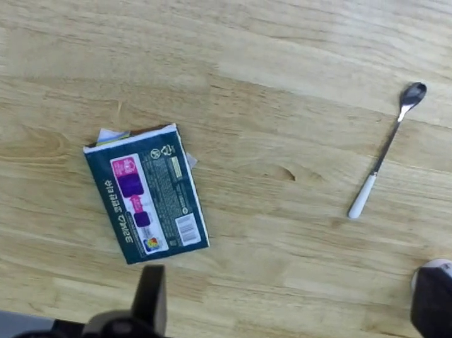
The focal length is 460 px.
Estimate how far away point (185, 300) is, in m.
0.656
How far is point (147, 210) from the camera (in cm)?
55.9
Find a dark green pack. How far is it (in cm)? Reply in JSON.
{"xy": [154, 201], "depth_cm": 55.4}
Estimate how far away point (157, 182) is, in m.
0.545
